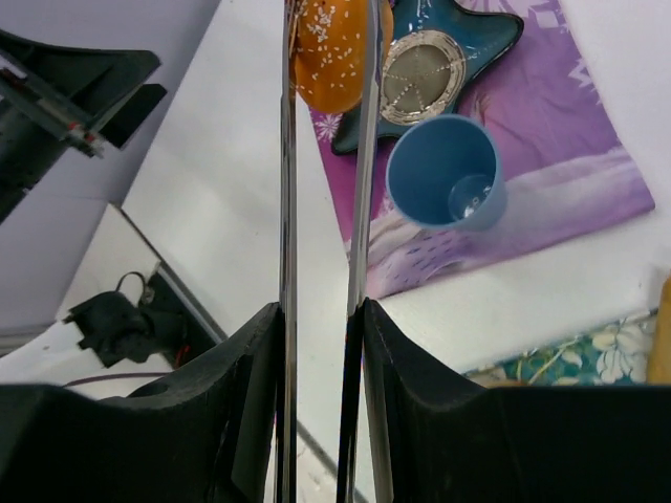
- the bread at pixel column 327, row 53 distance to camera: 15.6 centimeters
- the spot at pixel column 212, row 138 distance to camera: 61.9 centimeters
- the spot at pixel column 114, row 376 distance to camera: 71.1 centimeters
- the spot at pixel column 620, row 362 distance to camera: 34.7 centimeters
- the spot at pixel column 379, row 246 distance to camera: 46.2 centimeters
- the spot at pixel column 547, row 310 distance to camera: 37.8 centimeters
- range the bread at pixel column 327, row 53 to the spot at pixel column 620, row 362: 35.1 centimeters
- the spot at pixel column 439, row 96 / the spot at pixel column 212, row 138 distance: 34.8 centimeters
